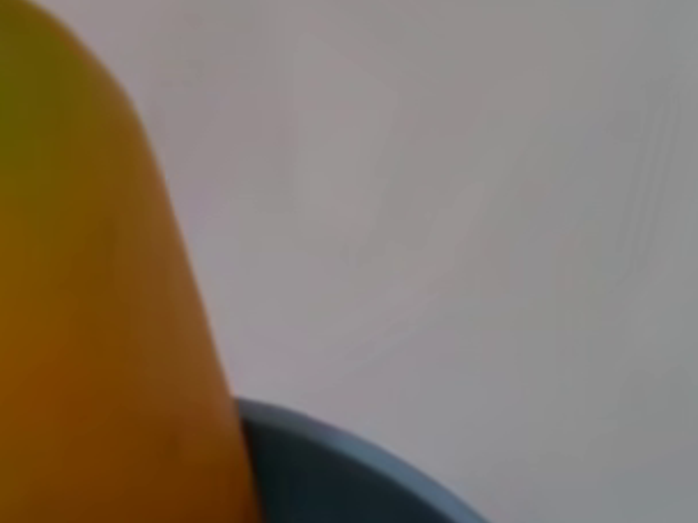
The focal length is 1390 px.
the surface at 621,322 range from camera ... 28.9 centimeters
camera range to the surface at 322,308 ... 30.2 centimeters
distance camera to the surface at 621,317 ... 29.0 centimeters
